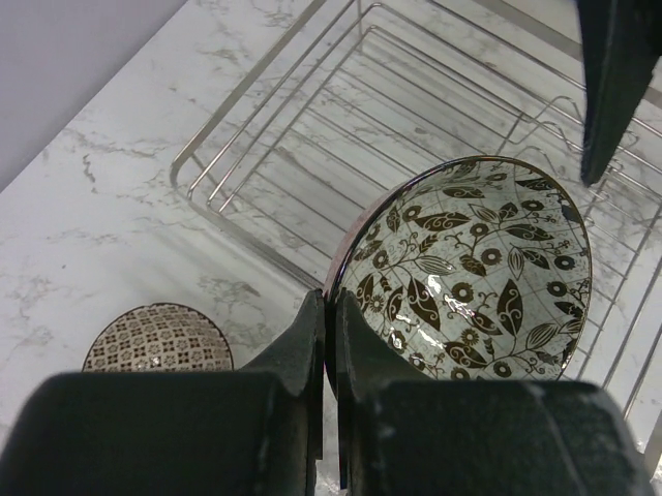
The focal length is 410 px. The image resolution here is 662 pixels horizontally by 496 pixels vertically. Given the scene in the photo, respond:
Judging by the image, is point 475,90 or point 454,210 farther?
point 475,90

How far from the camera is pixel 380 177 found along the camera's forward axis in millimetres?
433

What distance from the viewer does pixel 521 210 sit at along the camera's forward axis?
17.1cm

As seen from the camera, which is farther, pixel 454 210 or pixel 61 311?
pixel 61 311

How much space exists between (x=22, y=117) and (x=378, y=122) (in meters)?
0.357

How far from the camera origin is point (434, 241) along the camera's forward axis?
7.42 inches

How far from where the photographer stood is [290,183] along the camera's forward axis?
42.5 centimetres

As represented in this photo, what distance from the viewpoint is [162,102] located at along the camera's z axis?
0.441 m

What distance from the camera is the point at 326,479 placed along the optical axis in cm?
9.5

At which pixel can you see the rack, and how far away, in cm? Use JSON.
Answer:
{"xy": [271, 134], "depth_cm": 43.9}

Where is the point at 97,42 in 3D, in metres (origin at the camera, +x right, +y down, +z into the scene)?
(-0.248, -0.214, 0.416)

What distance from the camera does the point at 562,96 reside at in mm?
470

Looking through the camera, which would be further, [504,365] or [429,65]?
[429,65]

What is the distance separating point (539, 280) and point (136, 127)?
422mm

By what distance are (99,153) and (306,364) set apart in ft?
1.429

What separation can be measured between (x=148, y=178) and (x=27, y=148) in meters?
0.127

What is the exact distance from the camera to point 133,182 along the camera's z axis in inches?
16.39

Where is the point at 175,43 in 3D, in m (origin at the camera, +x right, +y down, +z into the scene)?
(-0.185, -0.236, 0.462)
